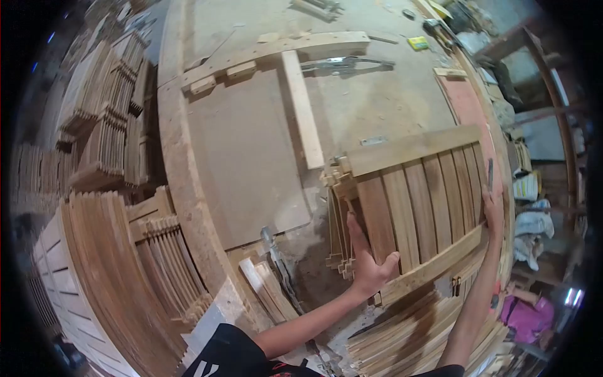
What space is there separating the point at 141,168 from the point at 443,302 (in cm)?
163.7

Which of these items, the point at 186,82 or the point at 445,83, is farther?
the point at 445,83

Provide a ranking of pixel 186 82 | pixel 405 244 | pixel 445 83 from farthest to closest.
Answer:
1. pixel 445 83
2. pixel 186 82
3. pixel 405 244

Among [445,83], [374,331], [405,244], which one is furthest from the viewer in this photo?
[445,83]

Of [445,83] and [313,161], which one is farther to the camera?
[445,83]

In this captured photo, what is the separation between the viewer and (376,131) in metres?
0.598

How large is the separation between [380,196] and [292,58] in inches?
19.83

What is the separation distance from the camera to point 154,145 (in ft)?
2.958

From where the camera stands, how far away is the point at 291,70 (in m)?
0.518

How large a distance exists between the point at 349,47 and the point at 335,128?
0.354 meters

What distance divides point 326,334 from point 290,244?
392mm

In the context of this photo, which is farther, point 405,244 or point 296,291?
point 296,291

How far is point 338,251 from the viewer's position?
0.549 metres

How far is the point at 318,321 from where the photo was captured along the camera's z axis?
30.9cm

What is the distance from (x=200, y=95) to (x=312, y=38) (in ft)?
1.411

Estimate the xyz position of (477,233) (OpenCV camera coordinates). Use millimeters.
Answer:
(434, 111, 338)

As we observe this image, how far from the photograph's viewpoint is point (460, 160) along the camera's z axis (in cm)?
34.6

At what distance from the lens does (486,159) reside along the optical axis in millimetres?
623

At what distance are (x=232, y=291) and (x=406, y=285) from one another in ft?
1.520

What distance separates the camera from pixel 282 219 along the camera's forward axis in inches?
21.61

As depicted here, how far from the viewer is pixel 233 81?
52.5 centimetres

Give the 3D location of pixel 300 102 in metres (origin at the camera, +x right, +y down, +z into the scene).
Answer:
(-0.018, -0.252, 0.514)

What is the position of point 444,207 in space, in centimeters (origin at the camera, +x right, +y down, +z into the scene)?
(29.2, 3.6, 33.4)
